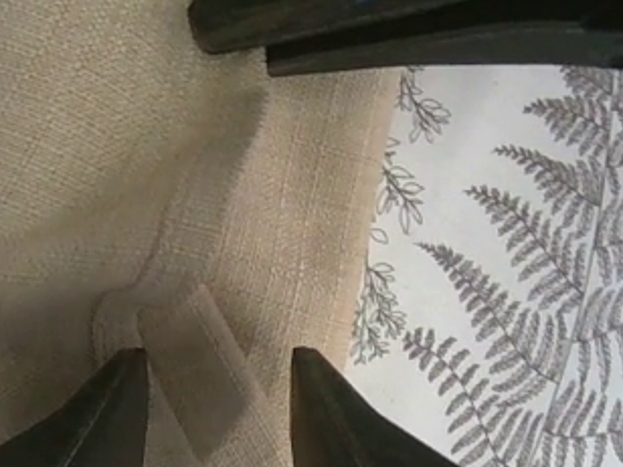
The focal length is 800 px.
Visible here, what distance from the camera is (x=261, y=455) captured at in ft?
0.53

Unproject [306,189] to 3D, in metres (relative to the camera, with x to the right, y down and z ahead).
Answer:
(-0.001, -0.009, 0.168)

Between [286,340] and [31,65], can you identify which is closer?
[31,65]

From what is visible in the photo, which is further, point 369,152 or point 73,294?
point 369,152

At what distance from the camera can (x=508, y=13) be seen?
0.11 meters

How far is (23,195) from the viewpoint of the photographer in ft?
0.42

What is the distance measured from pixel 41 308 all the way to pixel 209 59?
0.06m

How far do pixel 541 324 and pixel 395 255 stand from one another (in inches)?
1.87

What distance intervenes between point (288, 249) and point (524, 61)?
62 millimetres

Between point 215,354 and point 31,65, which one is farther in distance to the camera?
point 215,354

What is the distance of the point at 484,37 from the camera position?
11.8 centimetres

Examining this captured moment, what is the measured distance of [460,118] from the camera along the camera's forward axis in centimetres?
19.5

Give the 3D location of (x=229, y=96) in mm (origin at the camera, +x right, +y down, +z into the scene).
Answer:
(-16, -27, 156)

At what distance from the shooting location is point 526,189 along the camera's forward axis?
0.672 feet

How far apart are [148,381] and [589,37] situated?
94 mm

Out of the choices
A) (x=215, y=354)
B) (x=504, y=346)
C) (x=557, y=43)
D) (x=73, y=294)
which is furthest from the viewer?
(x=504, y=346)

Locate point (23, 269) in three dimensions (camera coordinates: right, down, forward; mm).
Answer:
(-48, 6, 128)

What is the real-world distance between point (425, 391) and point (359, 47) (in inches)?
3.79

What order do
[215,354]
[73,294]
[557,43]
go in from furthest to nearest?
1. [215,354]
2. [73,294]
3. [557,43]

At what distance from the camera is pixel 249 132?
16.1cm

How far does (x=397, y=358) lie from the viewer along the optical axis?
19.3 cm

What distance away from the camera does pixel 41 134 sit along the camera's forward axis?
5.16 inches

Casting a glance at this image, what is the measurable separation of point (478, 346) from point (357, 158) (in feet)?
0.21
